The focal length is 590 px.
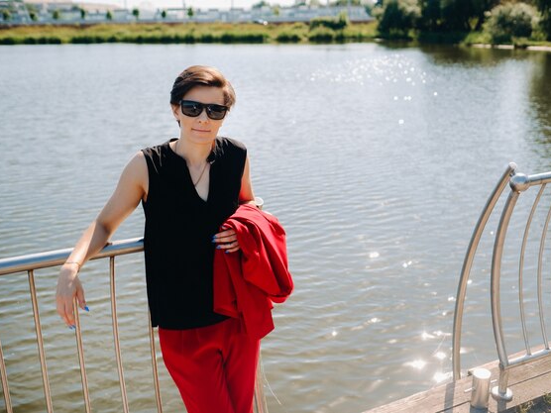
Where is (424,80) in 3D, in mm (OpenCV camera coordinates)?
(7328, -6183, 28936)

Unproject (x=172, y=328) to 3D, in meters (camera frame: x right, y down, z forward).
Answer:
(-0.41, 0.49, 2.40)

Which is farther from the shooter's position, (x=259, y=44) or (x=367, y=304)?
(x=259, y=44)

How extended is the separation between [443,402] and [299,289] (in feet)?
14.0

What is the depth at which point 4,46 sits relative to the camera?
64666 mm

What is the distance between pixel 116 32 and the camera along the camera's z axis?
255 ft

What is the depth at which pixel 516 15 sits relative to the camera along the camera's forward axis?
166ft

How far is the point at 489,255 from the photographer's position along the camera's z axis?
8.13m

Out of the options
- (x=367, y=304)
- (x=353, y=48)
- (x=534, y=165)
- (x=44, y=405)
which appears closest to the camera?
(x=44, y=405)

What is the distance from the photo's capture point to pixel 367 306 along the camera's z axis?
22.8 ft

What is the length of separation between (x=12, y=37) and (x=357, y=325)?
72.5 meters

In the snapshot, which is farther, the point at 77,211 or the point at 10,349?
the point at 77,211

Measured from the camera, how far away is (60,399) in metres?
5.59

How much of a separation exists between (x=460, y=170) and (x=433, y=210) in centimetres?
282

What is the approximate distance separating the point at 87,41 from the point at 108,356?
7165 cm

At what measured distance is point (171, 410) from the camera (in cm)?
541

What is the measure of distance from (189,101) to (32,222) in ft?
27.3

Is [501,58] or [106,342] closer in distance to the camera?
[106,342]

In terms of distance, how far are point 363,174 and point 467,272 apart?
9032mm

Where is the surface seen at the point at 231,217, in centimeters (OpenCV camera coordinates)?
(-18, 4, 241)

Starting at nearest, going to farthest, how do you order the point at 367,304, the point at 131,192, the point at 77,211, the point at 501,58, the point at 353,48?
the point at 131,192 → the point at 367,304 → the point at 77,211 → the point at 501,58 → the point at 353,48

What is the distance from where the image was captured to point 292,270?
784 cm

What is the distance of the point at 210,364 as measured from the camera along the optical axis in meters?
2.39
